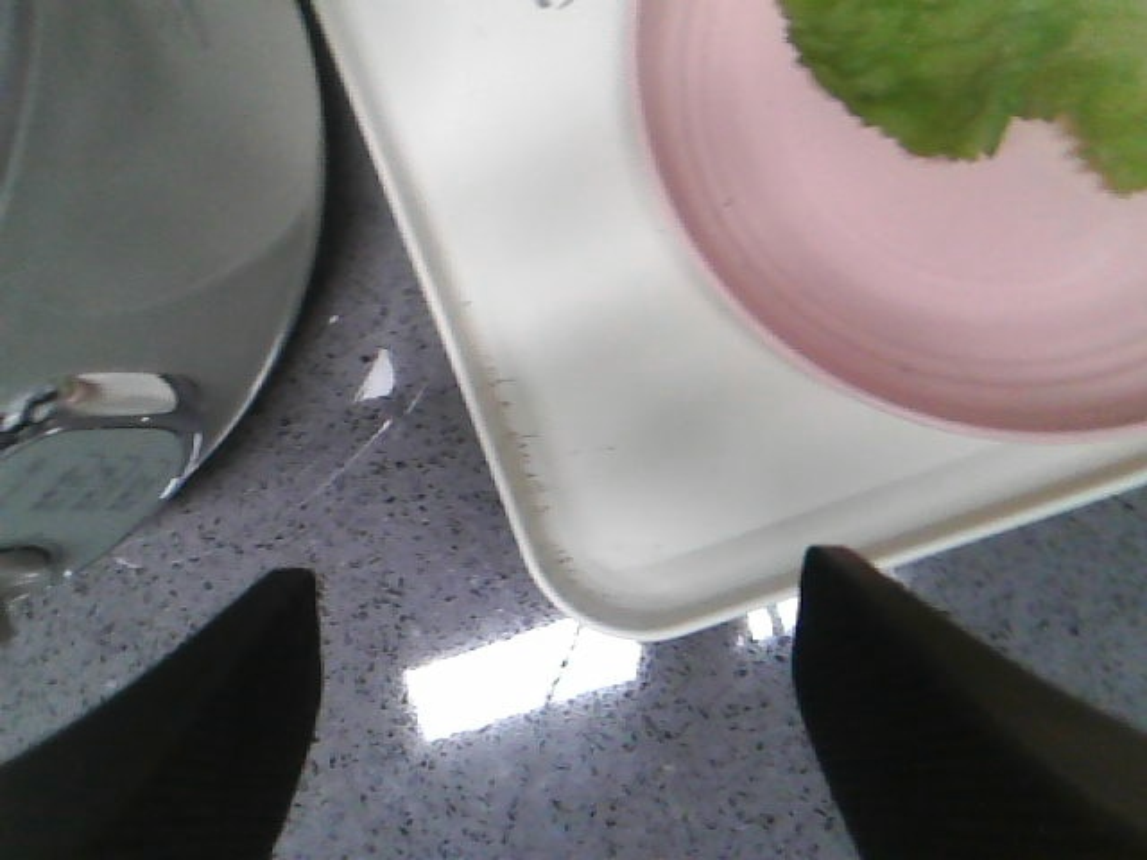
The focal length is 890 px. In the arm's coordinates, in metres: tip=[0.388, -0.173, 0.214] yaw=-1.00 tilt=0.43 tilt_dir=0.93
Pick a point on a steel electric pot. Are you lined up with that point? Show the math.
Steel electric pot: pixel (146, 269)
Going straight down, the gripper lands at: (617, 506)
Error right in the picture: about -0.092 m
Error up in the picture: about 0.056 m
Picture right, in the arm's axes = (cos(yaw), sin(yaw)) = (cos(-1.00), sin(-1.00)) = (0.540, -0.841)
Picture up, in the arm's axes = (-sin(yaw), cos(yaw)) = (0.841, 0.540)
Move = error right * picture right + error up * picture up = -0.092 * (0.540, -0.841) + 0.056 * (0.841, 0.540) = (-0.003, 0.108) m
New position = tip + move = (0.388, -0.173) + (-0.003, 0.108) = (0.385, -0.065) m
Distance to move = sqrt((-0.003)^2 + 0.108^2) = 0.108 m
Lined up (within 0.02 m)? 0.108 >= 0.02, so no
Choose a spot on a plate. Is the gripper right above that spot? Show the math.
Plate: pixel (861, 289)
Going straight down, the gripper lands at: (617, 506)
Error right in the picture: about 0.068 m
Error up in the picture: about 0.063 m
Picture right, in the arm's axes = (cos(yaw), sin(yaw)) = (cos(-1.00), sin(-1.00)) = (0.540, -0.841)
Picture up, in the arm's axes = (-sin(yaw), cos(yaw)) = (0.841, 0.540)
Move = error right * picture right + error up * picture up = 0.068 * (0.540, -0.841) + 0.063 * (0.841, 0.540) = (0.090, -0.023) m
New position = tip + move = (0.388, -0.173) + (0.090, -0.023) = (0.478, -0.196) m
Distance to move = sqrt(0.090^2 + (-0.023)^2) = 0.093 m
Lined up (within 0.02 m)? 0.093 >= 0.02, so no
